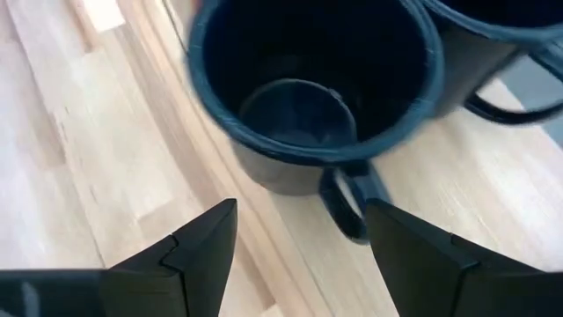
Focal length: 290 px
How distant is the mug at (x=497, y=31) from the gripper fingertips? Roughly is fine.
116 millimetres.

